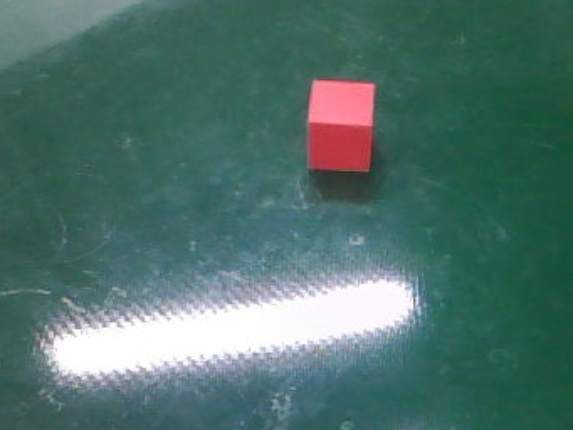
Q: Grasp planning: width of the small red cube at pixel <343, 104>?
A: 3.4cm
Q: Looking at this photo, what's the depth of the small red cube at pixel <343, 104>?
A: 44.3cm
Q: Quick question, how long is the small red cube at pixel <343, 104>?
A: 4.8cm
